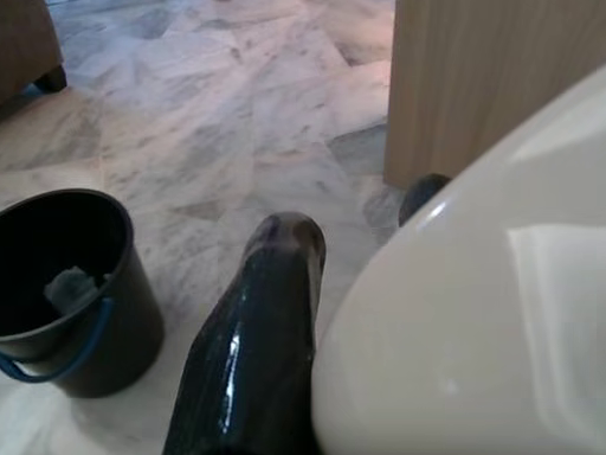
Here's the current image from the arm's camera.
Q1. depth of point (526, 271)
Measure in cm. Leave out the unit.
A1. 7.3

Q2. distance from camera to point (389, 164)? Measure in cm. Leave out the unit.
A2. 110.8

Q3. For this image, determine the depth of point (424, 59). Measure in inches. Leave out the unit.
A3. 35.5

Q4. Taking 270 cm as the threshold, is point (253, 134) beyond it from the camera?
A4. no

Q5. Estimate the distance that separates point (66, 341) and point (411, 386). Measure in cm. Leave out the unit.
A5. 72.0

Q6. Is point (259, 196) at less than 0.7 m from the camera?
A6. no

